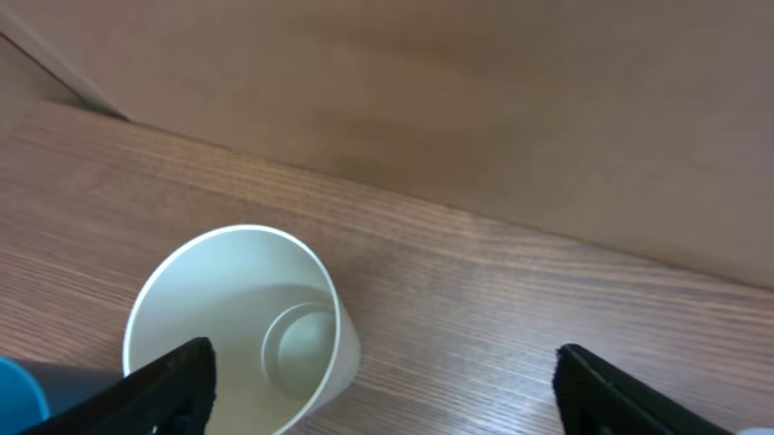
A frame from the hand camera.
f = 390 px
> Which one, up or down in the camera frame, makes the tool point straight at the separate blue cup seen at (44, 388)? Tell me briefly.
Down.
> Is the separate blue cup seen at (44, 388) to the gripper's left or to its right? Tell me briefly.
Going by the photo, left.
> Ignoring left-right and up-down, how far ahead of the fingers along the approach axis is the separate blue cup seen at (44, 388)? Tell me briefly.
The separate blue cup seen at (44, 388): 4.1 cm.
